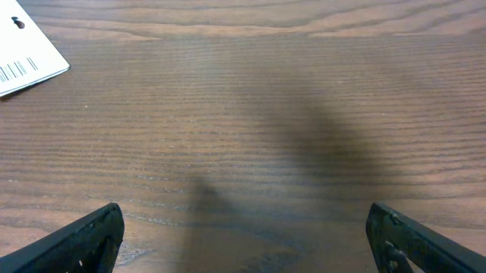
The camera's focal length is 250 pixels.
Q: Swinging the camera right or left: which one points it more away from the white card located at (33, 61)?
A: Right
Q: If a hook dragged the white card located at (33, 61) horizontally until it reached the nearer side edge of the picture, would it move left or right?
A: Left
